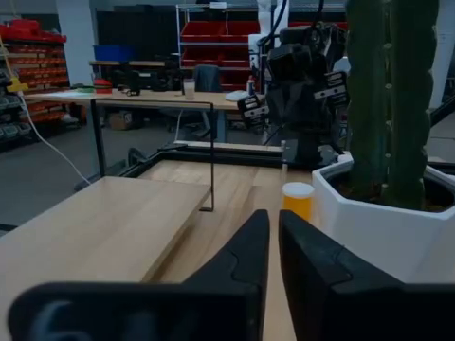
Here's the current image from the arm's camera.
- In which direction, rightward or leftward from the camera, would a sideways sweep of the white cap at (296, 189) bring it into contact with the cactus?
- Rightward
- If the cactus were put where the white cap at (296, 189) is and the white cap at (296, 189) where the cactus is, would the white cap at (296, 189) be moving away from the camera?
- No
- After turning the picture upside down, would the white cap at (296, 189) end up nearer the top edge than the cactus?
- Yes
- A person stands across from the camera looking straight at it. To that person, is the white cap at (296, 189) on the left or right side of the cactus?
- Right
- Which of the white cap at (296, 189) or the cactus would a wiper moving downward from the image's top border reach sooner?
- The cactus
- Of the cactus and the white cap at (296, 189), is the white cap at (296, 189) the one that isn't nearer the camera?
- Yes
